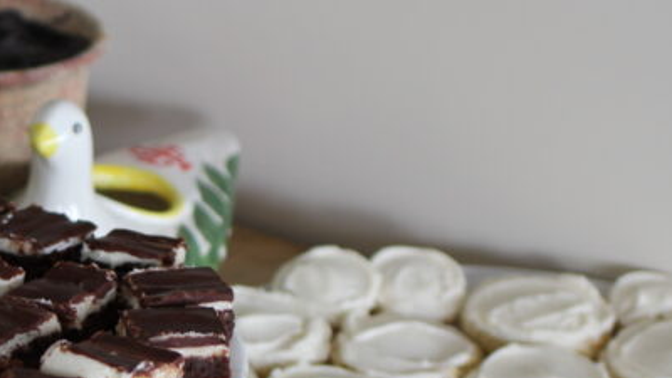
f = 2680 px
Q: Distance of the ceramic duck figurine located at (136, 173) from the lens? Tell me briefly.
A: In this image, the depth of the ceramic duck figurine located at (136, 173) is roughly 1.50m.
